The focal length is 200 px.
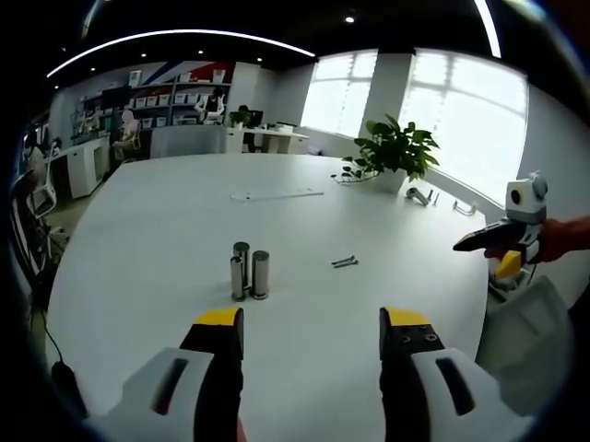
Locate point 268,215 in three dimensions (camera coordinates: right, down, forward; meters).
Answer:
(-0.088, -0.019, 0.425)

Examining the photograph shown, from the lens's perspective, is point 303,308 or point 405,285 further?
point 405,285

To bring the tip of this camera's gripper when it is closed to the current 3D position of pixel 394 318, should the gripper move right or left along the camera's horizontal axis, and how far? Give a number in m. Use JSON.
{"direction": "right", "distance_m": 0.042}

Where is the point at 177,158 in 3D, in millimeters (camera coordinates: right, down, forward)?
(-616, -310, 727)

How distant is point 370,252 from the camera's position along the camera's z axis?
1.239 ft

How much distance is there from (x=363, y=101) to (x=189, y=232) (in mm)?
3396

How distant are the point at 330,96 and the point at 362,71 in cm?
88.2

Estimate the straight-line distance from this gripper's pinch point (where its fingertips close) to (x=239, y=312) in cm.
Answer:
4.7

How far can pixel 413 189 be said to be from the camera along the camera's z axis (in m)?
0.864

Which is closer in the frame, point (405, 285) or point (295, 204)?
point (405, 285)

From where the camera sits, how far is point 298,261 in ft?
1.025

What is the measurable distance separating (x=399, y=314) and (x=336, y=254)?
262mm

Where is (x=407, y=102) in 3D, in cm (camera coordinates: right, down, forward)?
(140.4, -172.2, 208.4)

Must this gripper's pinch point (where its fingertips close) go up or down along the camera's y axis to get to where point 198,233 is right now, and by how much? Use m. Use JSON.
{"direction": "up", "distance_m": 0.042}

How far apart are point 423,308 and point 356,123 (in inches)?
130.71

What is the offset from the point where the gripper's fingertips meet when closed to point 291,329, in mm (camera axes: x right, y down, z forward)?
(-23, 63, 86)

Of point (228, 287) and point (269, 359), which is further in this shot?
point (228, 287)

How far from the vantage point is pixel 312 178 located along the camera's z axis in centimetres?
77.1

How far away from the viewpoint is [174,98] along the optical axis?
10.193ft

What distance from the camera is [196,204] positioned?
40.3 cm

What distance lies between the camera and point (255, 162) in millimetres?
834

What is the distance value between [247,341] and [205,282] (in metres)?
0.103

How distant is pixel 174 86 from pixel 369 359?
550.0 cm

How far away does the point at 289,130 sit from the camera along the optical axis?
11.642 feet

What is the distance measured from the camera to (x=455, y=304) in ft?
0.887

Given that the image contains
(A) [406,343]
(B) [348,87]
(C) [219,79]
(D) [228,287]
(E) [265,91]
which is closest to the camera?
(A) [406,343]

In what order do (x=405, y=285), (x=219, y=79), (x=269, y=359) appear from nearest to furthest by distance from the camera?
(x=269, y=359) < (x=405, y=285) < (x=219, y=79)
